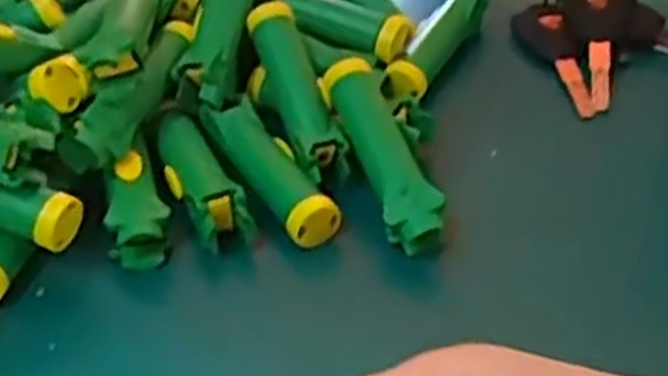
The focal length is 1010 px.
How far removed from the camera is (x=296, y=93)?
40.1 cm

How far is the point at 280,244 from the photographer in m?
0.380

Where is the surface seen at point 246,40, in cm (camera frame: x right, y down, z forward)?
(-3.6, -6.1, 41.6)

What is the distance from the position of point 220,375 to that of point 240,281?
0.035 meters

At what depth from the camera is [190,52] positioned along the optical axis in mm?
410

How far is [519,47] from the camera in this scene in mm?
464

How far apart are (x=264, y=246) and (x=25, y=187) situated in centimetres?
8.8

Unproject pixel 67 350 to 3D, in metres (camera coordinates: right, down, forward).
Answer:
(-0.092, 0.056, 0.359)

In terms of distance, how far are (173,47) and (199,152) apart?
0.167 feet

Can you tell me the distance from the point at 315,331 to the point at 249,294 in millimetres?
28

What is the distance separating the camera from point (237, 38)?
414mm

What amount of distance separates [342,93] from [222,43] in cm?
5.5

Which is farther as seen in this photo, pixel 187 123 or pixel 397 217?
pixel 187 123

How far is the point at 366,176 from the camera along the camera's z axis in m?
0.380

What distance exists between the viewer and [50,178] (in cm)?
38.1

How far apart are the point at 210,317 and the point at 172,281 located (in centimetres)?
1.9

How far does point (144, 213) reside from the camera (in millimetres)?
364

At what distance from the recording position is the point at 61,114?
1.226ft

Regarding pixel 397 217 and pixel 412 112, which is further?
pixel 412 112

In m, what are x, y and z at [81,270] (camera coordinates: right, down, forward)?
(-0.090, 0.029, 0.368)

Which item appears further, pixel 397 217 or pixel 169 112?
pixel 169 112
